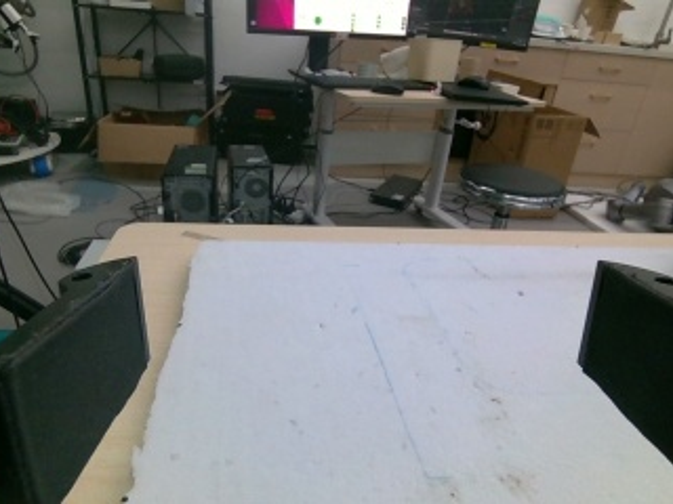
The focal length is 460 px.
- State how much farther from the camera pixel (x=655, y=74) is than pixel (x=613, y=349). No need to be exact.
- By about 2.7 m.
- How far is pixel (x=415, y=154) beyond pixel (x=533, y=282) as seen from the camera? No need to be exact.
- by 2.3 m
- I want to know how far pixel (x=562, y=72) is from the camera. No need to be exact.
- About 2.7 m.
- Which of pixel (x=621, y=124) and pixel (x=371, y=59) is at the front, depth-wise?
- Pixel (x=371, y=59), I think.
- What's the straight distance from pixel (x=655, y=74) over to pixel (x=371, y=59)? No need to be exact.
- I get 1.9 m.
- Let me check the distance from pixel (x=415, y=154) to pixel (x=621, y=124). No need to be exact.
- approx 1.3 m
